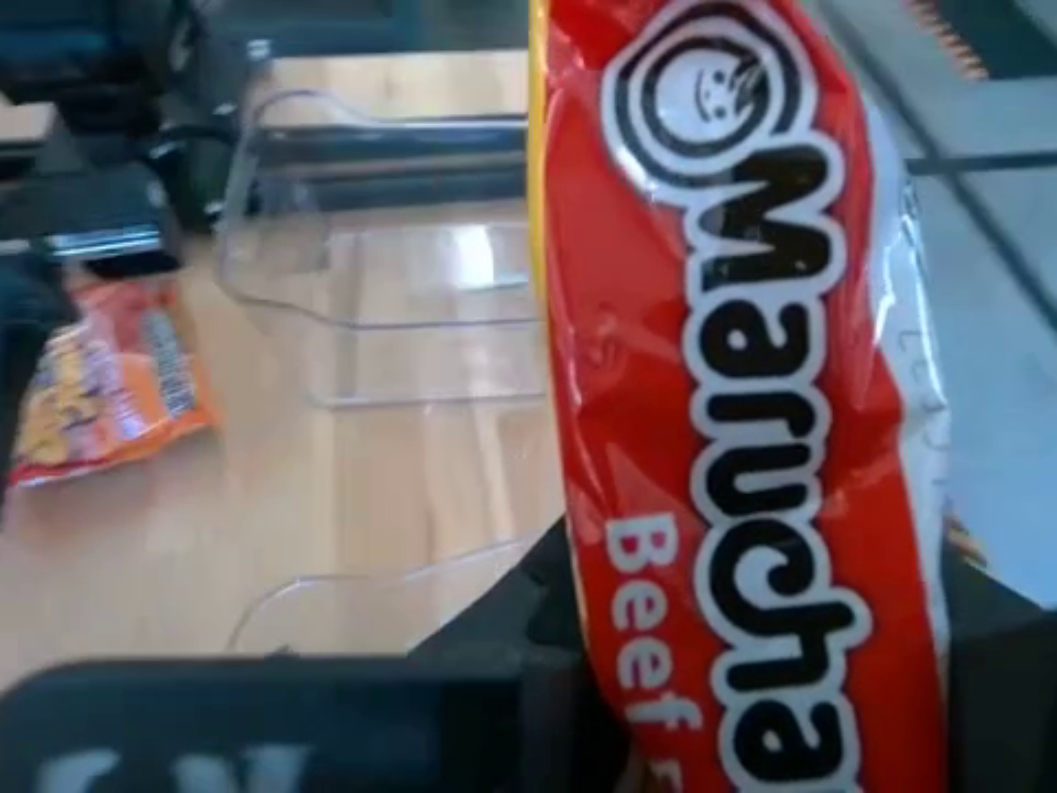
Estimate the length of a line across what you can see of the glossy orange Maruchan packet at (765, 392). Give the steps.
Actual span ≈ 3.3 cm
Edges: (559, 418), (937, 371)
Span in pixels = sqrt((937 - 559)^2 + (418 - 371)^2) = 381 px
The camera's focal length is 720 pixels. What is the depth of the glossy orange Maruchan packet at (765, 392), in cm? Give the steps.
Depth = focal length * actual span / span in pixels = 720 * 3.3 / 381 = 6.2 cm
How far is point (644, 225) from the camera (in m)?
0.062
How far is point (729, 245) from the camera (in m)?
0.062
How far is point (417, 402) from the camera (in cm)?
43.5
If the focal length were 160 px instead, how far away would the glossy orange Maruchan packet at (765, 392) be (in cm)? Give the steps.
Depth = focal length * actual span / span in pixels = 160 * 3.3 / 381 = 1.4 cm
